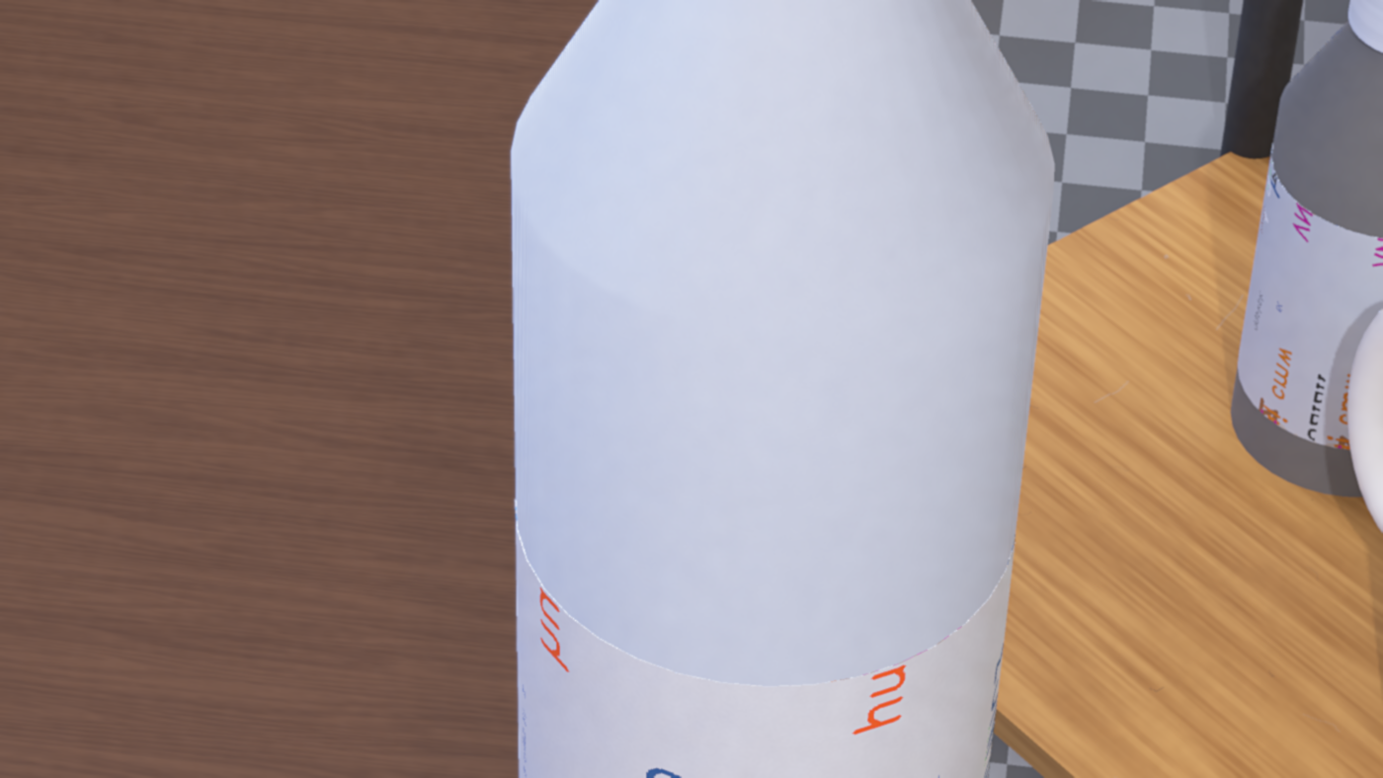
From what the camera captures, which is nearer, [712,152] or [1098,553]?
[712,152]

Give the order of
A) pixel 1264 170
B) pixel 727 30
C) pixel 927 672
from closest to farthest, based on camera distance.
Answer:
pixel 727 30, pixel 927 672, pixel 1264 170

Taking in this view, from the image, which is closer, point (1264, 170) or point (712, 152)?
point (712, 152)

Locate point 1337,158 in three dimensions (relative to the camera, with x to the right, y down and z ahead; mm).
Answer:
(142, -51, 806)

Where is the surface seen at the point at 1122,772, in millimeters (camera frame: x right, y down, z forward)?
(94, 84, 796)

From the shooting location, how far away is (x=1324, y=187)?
81.1cm

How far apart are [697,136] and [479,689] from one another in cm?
147.2

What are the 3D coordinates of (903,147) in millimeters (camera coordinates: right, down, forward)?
(32, -37, 556)

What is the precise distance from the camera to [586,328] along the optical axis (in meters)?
0.575

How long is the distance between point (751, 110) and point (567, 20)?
1939 mm

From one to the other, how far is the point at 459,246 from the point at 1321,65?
1.508m

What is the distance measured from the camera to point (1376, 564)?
84.7 cm

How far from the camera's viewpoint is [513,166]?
0.588 metres

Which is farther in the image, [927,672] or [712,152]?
[927,672]

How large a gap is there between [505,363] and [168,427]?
8.12 inches

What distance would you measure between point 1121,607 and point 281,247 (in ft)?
4.935

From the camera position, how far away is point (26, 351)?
2210 mm

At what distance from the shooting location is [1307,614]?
834 millimetres

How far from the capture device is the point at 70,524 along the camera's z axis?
2.098m

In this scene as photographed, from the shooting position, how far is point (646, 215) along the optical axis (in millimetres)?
561

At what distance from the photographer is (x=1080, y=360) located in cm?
89.8

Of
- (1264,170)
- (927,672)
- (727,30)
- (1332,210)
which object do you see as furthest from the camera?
(1264,170)

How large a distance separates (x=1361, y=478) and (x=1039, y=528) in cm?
7.8
